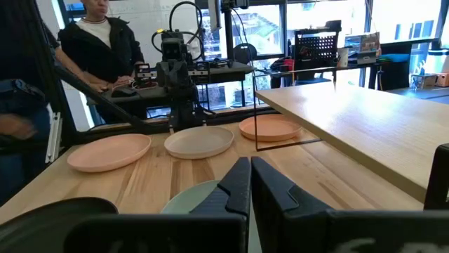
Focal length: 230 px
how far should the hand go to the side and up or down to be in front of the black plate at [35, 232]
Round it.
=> 30 cm left / 21 cm down
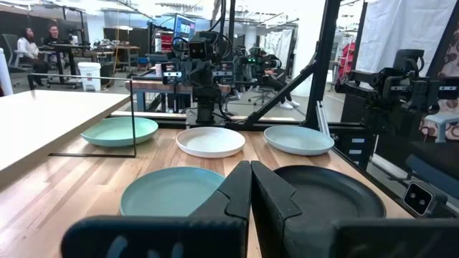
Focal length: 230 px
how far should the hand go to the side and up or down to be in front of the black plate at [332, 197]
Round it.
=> 18 cm right / 21 cm down
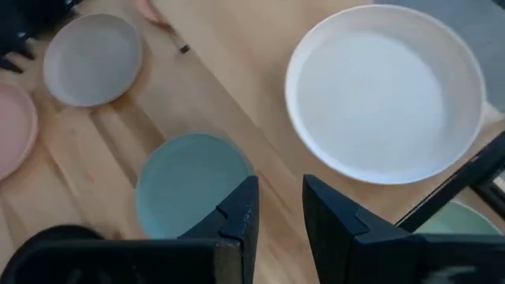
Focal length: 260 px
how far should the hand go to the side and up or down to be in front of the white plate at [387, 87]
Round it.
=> 12 cm right / 2 cm up
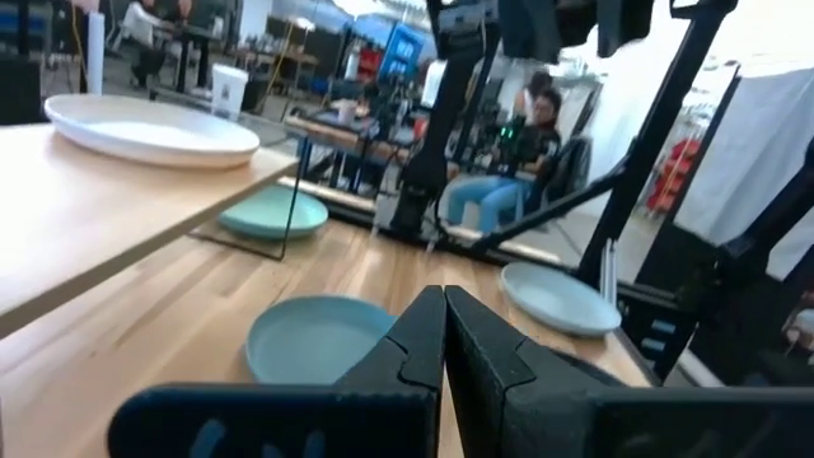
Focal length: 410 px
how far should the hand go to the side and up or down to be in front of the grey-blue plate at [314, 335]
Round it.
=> 11 cm left / 20 cm down
